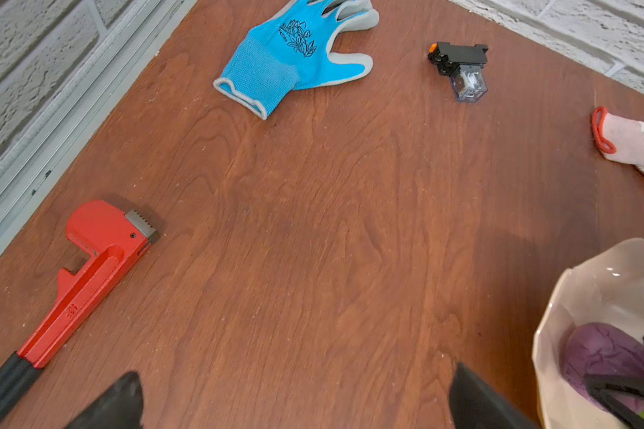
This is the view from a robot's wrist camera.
horizontal and vertical TCP correction for the blue glove:
1.6 cm left, 6.1 cm up
hand lateral shift for the purple fruit:
23.9 cm right
viewer distance to the purple fruit:
24.9 cm
depth of the blue glove:
34.7 cm
